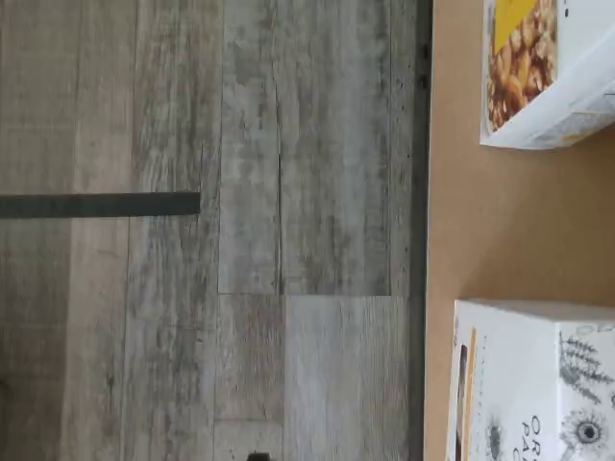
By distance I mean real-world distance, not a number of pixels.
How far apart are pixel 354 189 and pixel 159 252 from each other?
162 mm

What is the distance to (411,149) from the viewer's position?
456 millimetres

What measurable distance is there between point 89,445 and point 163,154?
23.3 cm

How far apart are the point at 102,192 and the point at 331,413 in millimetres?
250

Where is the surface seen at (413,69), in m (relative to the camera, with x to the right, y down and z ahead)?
(0.078, -0.136, 0.463)

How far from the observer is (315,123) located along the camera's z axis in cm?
46.1

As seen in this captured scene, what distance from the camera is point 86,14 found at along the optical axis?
18.78 inches

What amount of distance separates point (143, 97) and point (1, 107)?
0.383 feet

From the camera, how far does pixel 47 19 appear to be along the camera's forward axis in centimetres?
47.8

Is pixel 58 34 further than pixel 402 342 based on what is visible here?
Yes

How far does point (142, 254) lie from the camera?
45.8 cm

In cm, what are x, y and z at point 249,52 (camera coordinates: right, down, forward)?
(-5.3, -15.2, 46.9)

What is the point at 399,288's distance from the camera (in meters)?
0.447

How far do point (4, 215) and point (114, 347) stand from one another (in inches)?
5.46

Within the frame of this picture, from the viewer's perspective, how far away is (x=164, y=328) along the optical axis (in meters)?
0.453

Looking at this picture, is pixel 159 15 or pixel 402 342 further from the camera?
pixel 159 15

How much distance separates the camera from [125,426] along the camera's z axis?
1.478ft

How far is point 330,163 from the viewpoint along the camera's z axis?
45.7 cm

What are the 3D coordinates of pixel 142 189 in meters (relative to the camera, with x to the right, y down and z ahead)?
(-0.138, -0.041, 0.462)

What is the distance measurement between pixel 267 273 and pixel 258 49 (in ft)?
0.592
